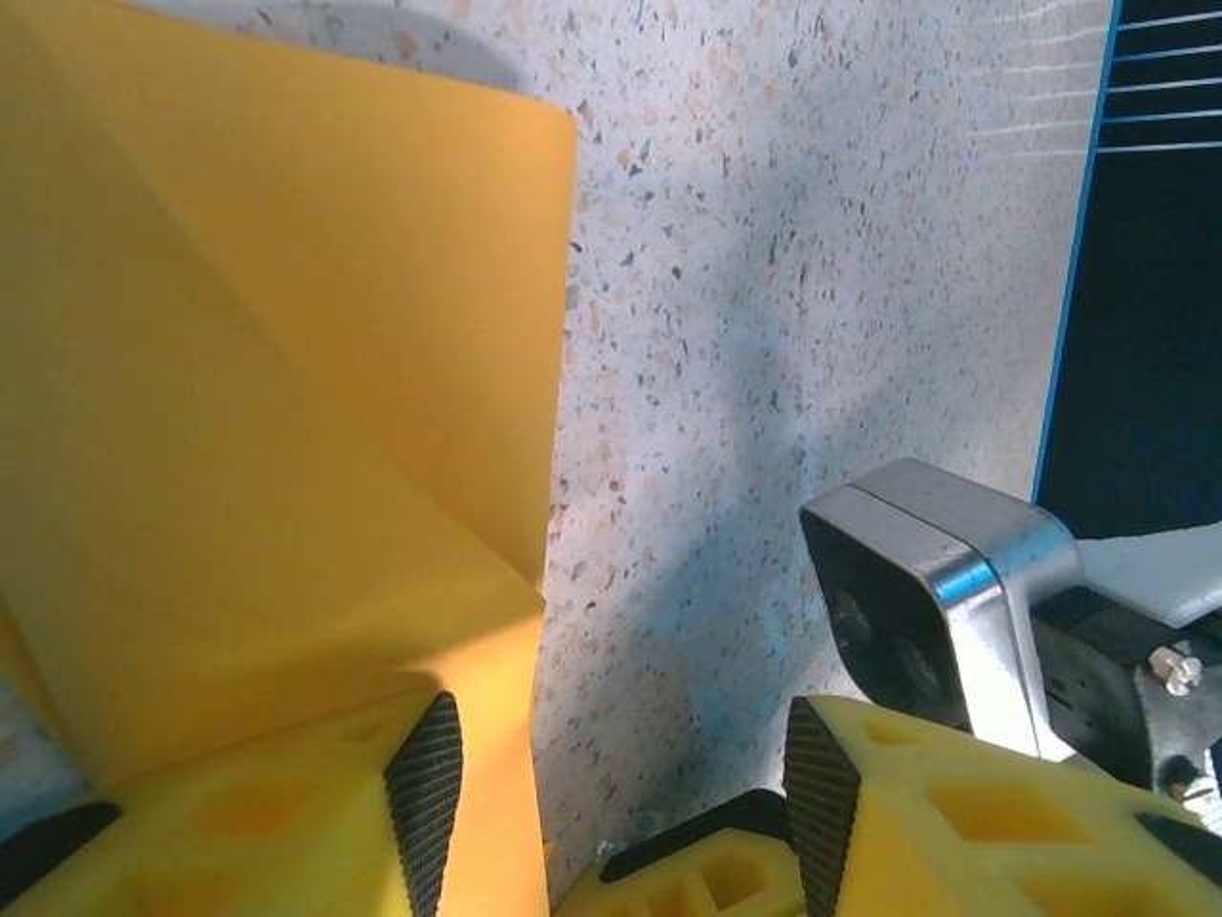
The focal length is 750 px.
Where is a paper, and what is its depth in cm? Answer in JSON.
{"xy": [281, 258], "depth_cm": 6.8}
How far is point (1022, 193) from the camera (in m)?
0.321
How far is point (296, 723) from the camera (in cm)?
7.9
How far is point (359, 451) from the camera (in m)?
0.079
